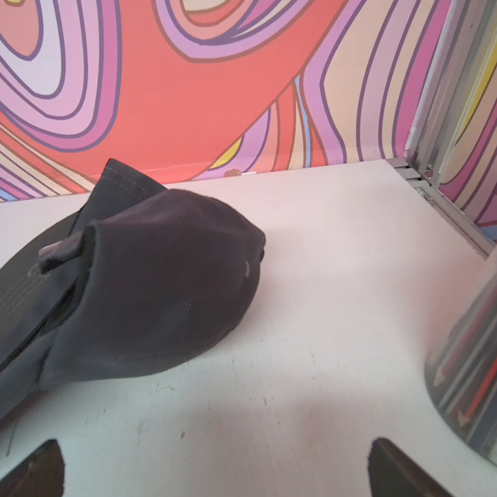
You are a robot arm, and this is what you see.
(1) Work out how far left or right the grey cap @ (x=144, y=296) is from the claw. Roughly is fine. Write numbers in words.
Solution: Thirty millimetres to the left
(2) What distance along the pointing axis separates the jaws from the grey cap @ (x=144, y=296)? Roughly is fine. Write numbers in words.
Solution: Forty-four millimetres
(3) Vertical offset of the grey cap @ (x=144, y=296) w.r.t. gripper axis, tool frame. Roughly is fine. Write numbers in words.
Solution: Twenty-six millimetres up
